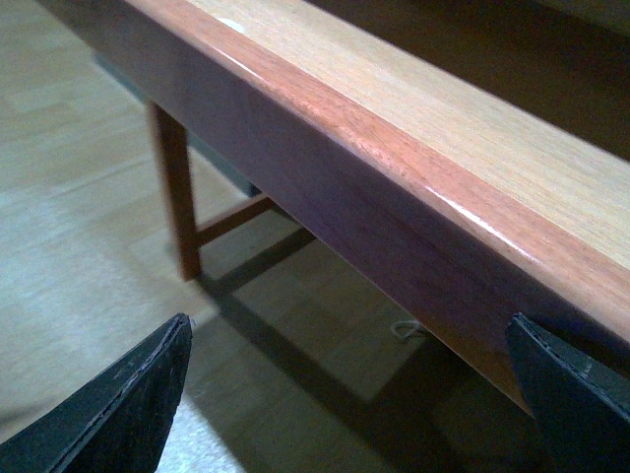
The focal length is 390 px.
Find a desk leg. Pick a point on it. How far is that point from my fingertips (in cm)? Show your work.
Where the fingertips would meet: at (346, 329), depth ~ 10.0 cm
Desk leg: at (169, 133), depth ~ 61.4 cm
Forward = object depth - fingertip depth = 61.4 - 10.0 = 51.4 cm
Right of the fingertips ~ -23.7 cm
Down from the fingertips ~ -19.2 cm
Total distance = sqrt(forward**2 + right**2 + down**2) = sqrt(51.4**2 + (-23.7)**2 + (-19.2)**2) = 59.8 cm
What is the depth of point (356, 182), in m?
0.119
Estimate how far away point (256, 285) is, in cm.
94.2
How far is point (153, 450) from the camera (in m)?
0.082
